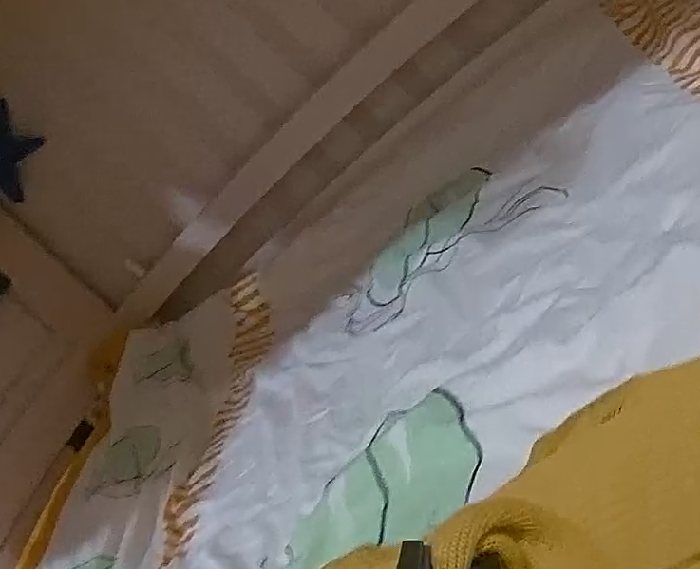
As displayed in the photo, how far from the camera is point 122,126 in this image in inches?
55.96

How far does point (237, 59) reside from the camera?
1.302 meters

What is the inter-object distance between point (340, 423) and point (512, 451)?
0.314 meters

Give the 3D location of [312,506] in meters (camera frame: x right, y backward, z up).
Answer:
(-0.037, -0.638, -0.205)

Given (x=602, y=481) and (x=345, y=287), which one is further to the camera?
(x=345, y=287)

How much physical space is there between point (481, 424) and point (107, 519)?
0.766m

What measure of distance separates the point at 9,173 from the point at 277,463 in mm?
1103

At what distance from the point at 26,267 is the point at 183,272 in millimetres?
407

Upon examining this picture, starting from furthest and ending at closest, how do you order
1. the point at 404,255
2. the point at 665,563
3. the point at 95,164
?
the point at 95,164 > the point at 404,255 > the point at 665,563

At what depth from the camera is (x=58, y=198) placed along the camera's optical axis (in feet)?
5.060

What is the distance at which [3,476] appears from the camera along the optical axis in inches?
49.55

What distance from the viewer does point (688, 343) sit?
0.372 m

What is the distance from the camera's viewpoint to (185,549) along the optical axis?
81.2 centimetres

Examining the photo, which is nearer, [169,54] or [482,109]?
[482,109]

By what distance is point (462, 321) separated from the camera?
2.161 ft

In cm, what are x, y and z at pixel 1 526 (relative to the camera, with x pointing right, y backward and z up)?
(-68.3, -118.9, -42.9)

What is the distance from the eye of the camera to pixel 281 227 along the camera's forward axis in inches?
57.28

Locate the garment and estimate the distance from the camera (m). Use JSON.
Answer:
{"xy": [666, 477], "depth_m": 0.302}
